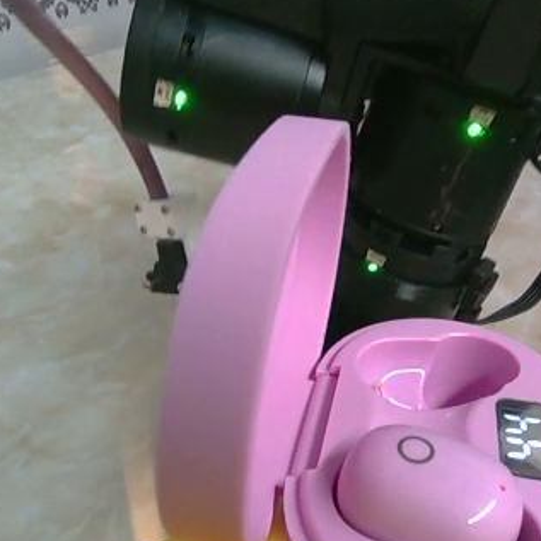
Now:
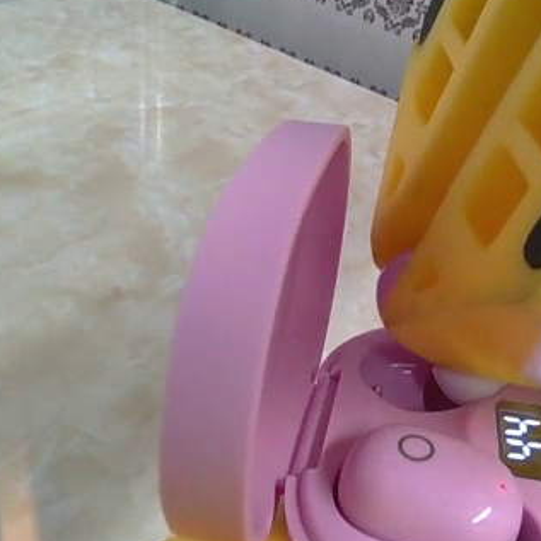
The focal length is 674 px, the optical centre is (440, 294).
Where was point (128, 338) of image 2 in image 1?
hidden
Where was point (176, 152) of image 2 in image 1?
hidden
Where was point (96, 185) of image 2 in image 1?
[204, 208]
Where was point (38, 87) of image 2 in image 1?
hidden
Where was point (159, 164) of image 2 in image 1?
hidden
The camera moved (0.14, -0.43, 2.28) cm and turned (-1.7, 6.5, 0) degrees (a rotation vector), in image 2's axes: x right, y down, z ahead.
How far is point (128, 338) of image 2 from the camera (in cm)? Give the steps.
Same point in image 1: hidden, so can't triangulate
Depth by eye ~ 35.9 cm
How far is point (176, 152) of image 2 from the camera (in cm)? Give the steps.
Same point in image 1: hidden, so can't triangulate
Depth by eye ~ 50.5 cm
